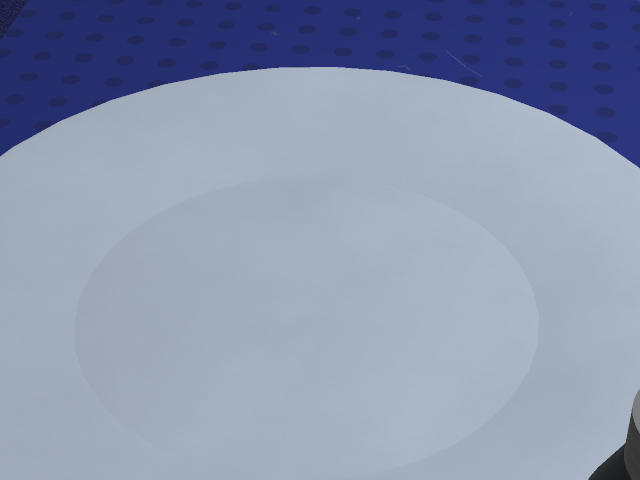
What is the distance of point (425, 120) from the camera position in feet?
1.666

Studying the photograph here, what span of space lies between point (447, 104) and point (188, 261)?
128 millimetres

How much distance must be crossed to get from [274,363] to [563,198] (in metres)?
0.129

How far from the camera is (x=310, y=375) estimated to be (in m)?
0.407

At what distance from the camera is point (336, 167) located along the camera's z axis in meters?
0.497

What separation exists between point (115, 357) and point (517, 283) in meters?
0.138

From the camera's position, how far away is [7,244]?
1.472ft

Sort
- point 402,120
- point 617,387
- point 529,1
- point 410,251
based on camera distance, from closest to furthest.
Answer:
point 617,387 → point 410,251 → point 402,120 → point 529,1

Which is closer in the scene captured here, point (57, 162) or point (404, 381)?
point (404, 381)

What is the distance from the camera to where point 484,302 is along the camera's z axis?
1.426 ft

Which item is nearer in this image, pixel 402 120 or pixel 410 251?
pixel 410 251

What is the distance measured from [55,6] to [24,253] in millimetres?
209

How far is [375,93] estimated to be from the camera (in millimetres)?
519

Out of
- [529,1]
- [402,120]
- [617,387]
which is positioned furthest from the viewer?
[529,1]

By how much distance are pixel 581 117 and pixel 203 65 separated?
0.548 feet

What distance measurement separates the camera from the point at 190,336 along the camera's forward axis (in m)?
0.422

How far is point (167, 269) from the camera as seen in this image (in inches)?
17.74

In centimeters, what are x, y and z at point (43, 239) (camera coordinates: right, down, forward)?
(-9.8, 0.0, 45.5)

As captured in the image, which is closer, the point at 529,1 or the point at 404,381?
the point at 404,381

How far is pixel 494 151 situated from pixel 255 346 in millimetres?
133

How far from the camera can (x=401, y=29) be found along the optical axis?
59.7 centimetres

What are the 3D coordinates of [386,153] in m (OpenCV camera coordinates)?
(0.026, -0.034, 0.500)

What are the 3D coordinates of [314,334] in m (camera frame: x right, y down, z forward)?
(-0.002, 0.031, 0.423)
